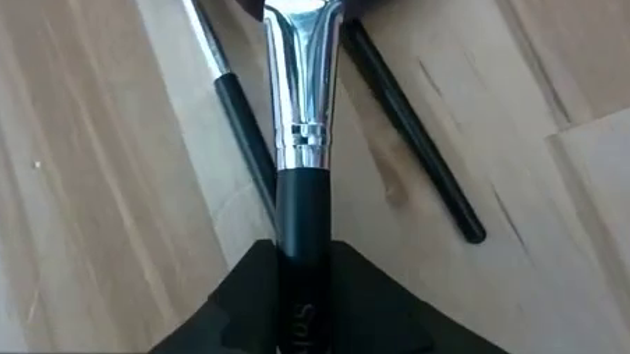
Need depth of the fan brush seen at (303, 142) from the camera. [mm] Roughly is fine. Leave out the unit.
99
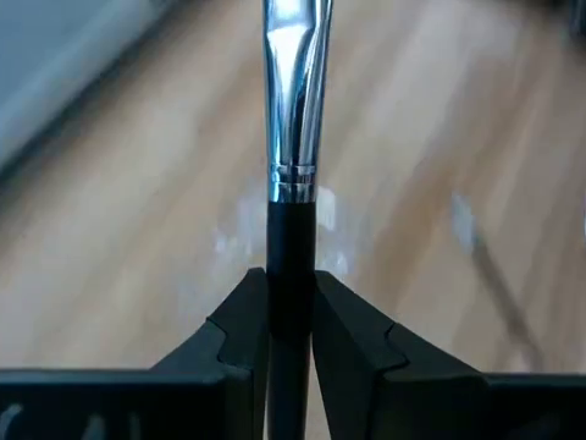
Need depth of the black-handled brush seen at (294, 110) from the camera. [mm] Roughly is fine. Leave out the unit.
91
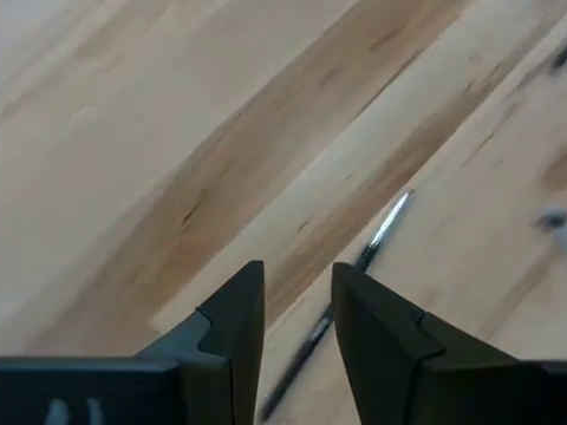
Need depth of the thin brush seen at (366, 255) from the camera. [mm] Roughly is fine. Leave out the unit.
199
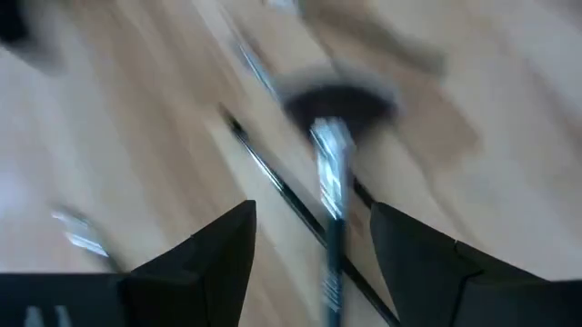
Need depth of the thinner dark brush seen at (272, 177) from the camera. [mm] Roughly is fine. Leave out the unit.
175
